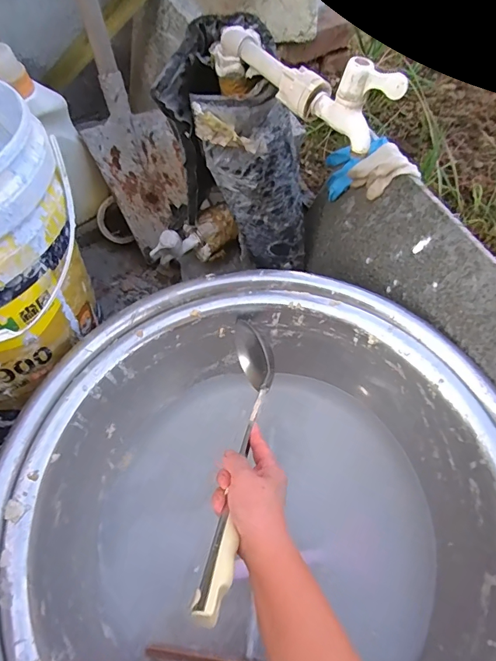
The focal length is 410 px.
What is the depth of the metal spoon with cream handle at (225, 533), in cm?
48.0
